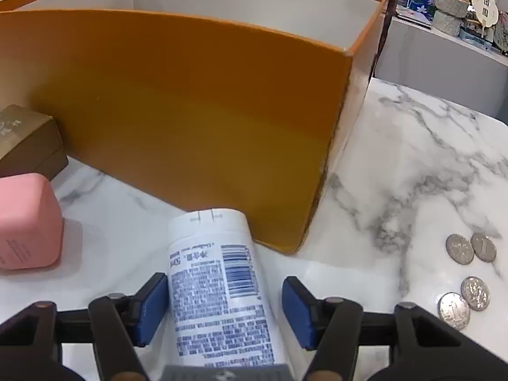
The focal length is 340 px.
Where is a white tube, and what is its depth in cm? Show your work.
Position in the image: (220, 288)
Opposite edges: (169, 295), (263, 285)
Size in pixels = sqrt((263 - 169)**2 + (295 - 285)**2) = 95 px
Real size ~ 3.8 cm
Distance from the camera = focal length * real size / size in pixels = 340 * 3.8 / 95 = 13.6 cm
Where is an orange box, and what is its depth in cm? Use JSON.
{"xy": [166, 118], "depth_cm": 15.3}
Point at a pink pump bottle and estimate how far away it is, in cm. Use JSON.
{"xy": [6, 225], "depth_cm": 13.7}
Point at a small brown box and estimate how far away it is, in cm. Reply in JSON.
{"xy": [10, 145], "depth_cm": 17.4}
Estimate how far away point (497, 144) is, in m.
0.274
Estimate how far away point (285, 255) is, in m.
0.180
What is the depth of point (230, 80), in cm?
12.2
